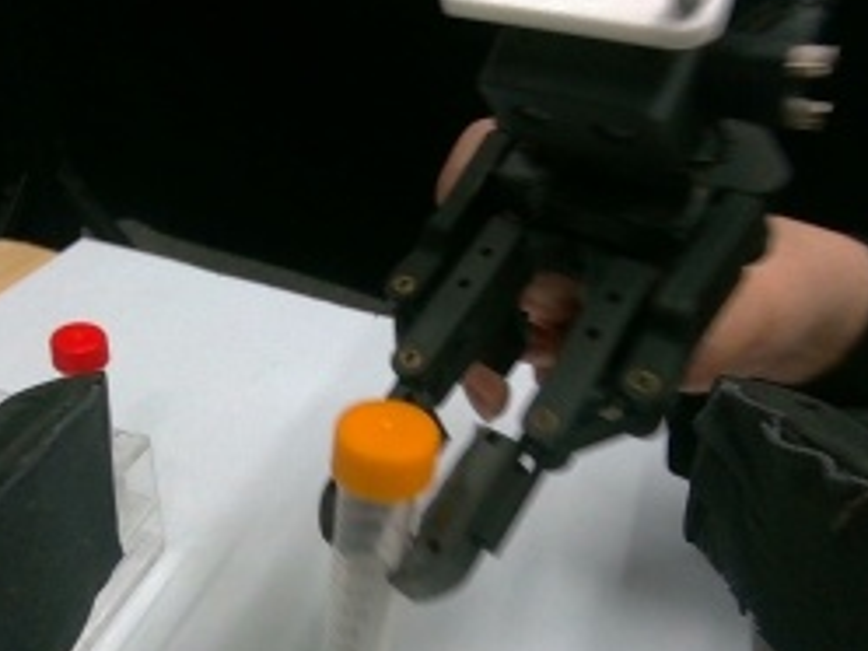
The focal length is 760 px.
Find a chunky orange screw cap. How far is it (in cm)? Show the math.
Position in the image: (386, 449)
Edges: (379, 498), (393, 401)
Size in pixels = √((393 − 379)² + (498 − 401)²) = 98 px
Physical size ≈ 2.0 cm
Distance from the camera = focal length × physical size / size in pixels = 760 × 2.0 / 98 = 15.5 cm
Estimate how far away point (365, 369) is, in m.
0.486
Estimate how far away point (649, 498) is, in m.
0.406
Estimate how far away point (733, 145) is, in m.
0.181
